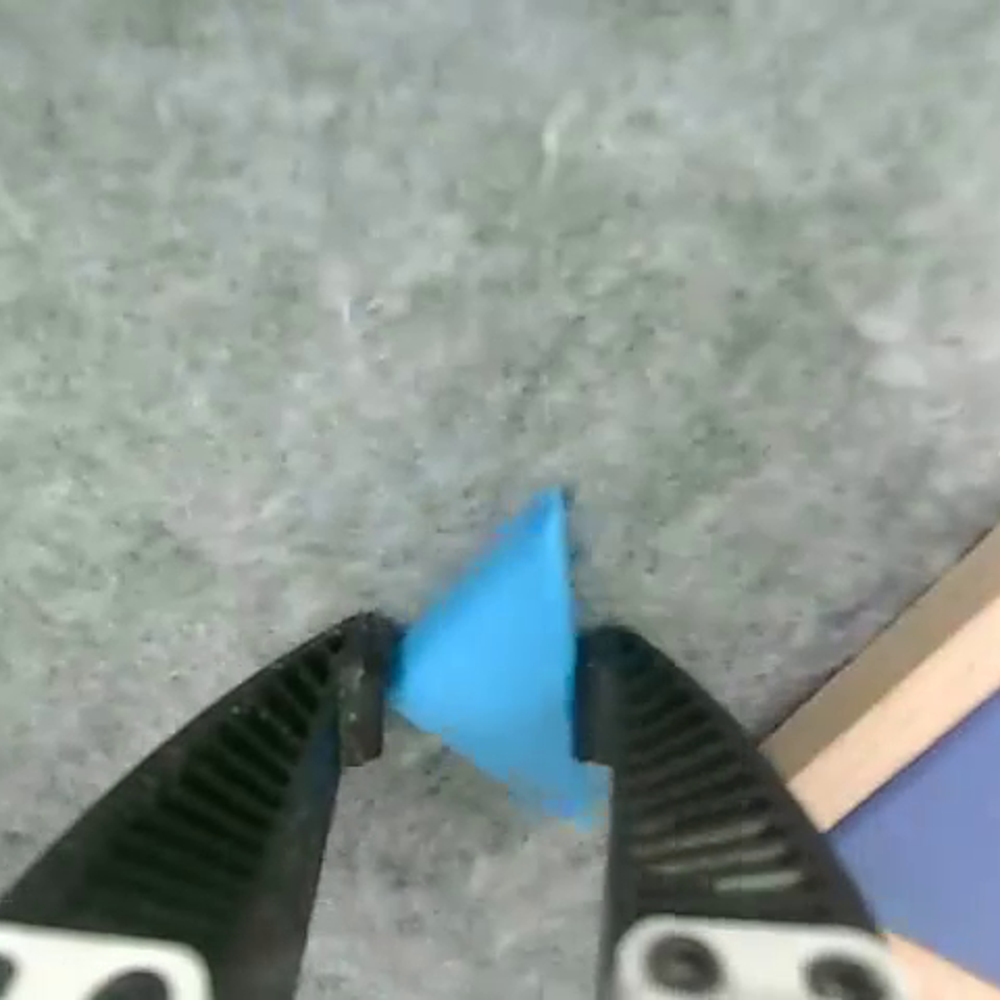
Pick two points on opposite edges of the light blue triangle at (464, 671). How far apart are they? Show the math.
Actual size ≈ 2.4 cm
Edge pixels: (392, 681), (576, 656)
Size in the image = √((576 − 392)² + (681 − 656)²) = 186 px
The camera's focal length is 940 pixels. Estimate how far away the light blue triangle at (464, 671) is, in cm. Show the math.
Depth = focal length × actual size ÷ size in the image = 940 × 2.4 ÷ 186 = 12.1 cm
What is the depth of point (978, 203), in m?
0.100
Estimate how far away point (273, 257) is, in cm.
10.1
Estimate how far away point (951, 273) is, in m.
0.104
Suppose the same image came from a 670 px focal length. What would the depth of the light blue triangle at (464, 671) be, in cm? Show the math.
Depth = focal length × actual size ÷ size in the image = 670 × 2.4 ÷ 186 = 8.6 cm
